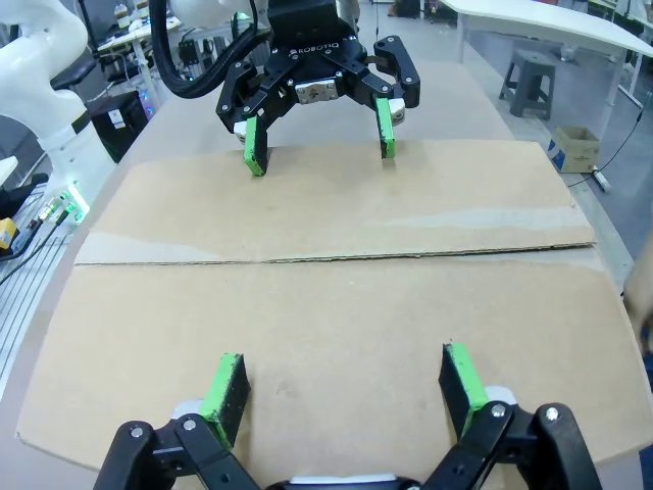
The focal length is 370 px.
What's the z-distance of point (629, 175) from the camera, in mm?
around 1600 millimeters

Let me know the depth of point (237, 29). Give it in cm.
around 151.9 centimeters

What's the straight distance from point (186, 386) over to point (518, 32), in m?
around 1.442 meters

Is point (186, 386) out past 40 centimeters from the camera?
no

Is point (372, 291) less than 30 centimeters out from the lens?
yes

